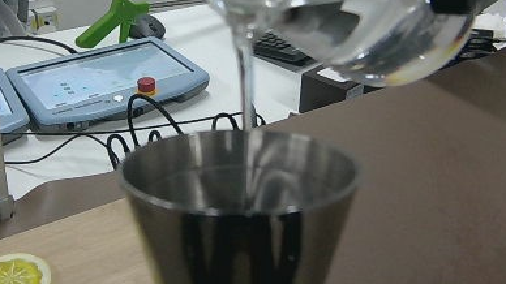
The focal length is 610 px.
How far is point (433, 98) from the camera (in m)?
0.797
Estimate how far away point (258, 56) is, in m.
1.183
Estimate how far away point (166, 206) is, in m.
0.129
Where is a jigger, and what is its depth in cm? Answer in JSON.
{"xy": [270, 181], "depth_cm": 16.0}
